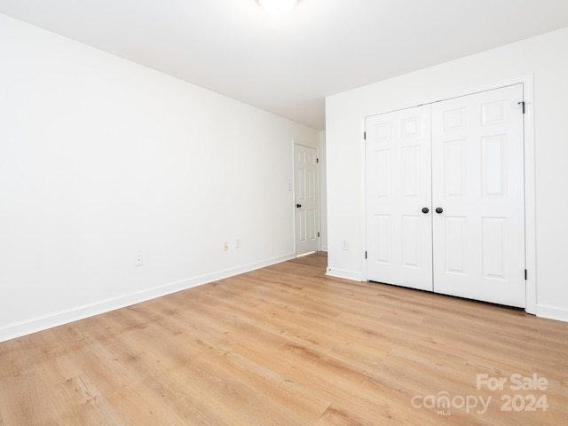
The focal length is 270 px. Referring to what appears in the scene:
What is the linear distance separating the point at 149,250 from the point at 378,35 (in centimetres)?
311

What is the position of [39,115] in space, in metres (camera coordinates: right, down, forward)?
(-2.03, -0.81, 2.21)

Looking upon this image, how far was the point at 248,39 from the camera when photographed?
2.40m

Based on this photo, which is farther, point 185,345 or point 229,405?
point 185,345

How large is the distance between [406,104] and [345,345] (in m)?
2.67

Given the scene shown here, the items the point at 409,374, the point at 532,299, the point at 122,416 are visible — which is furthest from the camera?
the point at 532,299

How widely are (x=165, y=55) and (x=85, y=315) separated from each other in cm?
260

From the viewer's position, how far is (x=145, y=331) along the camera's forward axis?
2.18m

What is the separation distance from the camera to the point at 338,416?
1.28m

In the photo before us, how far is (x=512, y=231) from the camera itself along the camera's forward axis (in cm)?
250

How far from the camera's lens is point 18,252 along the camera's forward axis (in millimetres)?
2115

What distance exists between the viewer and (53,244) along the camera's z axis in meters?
2.28

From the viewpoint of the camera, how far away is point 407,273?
10.3 feet

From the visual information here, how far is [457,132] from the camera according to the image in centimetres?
276

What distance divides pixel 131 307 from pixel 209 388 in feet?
5.33

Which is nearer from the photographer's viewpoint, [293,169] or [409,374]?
[409,374]

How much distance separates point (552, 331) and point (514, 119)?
183cm

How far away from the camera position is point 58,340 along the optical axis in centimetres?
206

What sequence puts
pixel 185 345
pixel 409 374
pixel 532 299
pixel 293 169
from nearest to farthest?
pixel 409 374 < pixel 185 345 < pixel 532 299 < pixel 293 169

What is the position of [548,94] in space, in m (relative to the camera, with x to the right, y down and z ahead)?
(2.30, -1.03, 2.32)

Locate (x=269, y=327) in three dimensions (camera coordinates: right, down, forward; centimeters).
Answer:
(-12, 96, 221)

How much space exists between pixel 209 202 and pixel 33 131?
181 centimetres

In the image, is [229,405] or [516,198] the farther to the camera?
[516,198]
